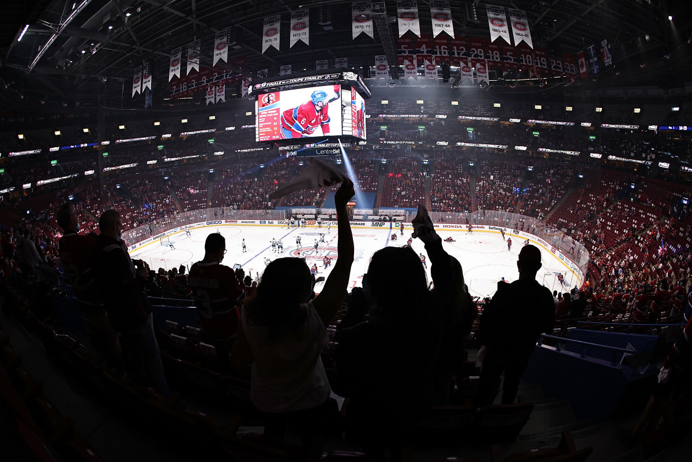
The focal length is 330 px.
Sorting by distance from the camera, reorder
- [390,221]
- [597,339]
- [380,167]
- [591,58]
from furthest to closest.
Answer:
[380,167] > [390,221] > [591,58] > [597,339]

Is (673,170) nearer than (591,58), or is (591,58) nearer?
(591,58)

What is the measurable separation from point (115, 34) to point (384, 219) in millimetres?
25827

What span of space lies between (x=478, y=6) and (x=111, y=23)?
2038 centimetres

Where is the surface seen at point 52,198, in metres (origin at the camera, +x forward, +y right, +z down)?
(35.38, -31.28, -3.41)

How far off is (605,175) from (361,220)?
964 inches

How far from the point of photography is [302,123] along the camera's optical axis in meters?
24.1

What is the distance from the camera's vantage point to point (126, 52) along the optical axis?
24.7 metres

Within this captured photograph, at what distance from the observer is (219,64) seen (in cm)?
2808

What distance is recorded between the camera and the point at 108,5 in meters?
17.4

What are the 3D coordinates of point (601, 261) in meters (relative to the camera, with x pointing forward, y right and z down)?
(19.20, 14.75, 1.78)

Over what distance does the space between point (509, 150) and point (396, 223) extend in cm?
2161

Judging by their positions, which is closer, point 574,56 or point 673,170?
point 574,56

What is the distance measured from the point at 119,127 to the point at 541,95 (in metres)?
58.8

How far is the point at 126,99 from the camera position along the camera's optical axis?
40688 millimetres

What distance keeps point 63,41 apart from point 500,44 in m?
26.6

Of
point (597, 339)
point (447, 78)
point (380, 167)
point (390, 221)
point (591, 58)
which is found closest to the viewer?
point (597, 339)

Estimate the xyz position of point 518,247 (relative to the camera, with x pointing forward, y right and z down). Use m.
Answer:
(25.45, 13.23, 1.26)

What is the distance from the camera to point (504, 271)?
20391 millimetres

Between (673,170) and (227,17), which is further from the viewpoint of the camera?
(673,170)

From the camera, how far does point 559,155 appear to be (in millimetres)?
39719

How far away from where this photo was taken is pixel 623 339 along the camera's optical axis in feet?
16.4

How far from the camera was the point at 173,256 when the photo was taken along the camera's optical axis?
25484 millimetres
